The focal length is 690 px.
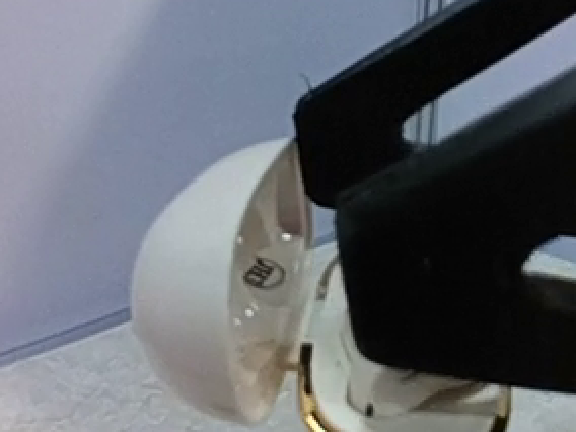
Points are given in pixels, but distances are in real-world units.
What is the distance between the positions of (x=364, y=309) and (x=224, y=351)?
2.3 centimetres

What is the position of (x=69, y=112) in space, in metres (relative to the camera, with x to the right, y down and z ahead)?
(-0.210, -0.094, 0.637)

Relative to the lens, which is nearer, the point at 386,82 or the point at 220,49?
the point at 386,82

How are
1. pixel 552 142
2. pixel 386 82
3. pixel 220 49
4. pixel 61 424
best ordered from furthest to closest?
1. pixel 220 49
2. pixel 61 424
3. pixel 386 82
4. pixel 552 142

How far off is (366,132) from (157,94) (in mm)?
635

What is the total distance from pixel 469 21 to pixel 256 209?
3.8cm

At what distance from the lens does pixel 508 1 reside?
0.088m

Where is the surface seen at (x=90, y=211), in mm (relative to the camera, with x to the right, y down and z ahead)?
(-201, -1, 686)

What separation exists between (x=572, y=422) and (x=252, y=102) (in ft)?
1.608

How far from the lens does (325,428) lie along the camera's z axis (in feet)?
0.225

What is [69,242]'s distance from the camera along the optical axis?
2.231 feet

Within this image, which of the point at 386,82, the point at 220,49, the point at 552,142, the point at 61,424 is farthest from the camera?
the point at 220,49

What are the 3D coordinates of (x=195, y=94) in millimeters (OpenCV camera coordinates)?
(-100, -129, 733)

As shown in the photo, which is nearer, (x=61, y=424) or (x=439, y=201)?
(x=439, y=201)

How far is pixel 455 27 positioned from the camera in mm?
88

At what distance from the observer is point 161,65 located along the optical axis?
0.692 meters

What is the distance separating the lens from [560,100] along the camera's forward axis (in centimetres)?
5.2

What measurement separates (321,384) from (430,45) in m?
0.047

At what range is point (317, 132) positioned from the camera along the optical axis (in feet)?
0.305

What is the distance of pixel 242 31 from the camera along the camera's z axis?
0.750 m

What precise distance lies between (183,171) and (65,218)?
0.147 m

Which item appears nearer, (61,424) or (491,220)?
(491,220)

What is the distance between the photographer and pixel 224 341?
0.078 metres
